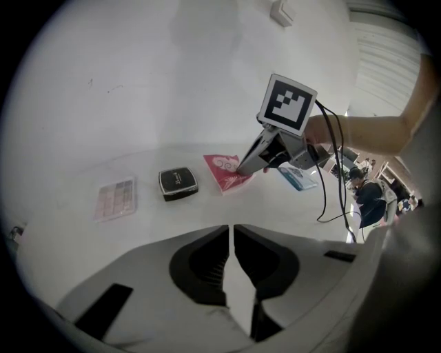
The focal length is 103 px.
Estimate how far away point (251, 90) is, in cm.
30.0
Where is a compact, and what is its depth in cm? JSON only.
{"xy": [178, 183], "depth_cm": 17.9}
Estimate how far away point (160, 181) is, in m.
0.171
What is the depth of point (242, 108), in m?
0.334
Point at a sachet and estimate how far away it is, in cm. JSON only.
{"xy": [224, 174], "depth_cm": 21.8}
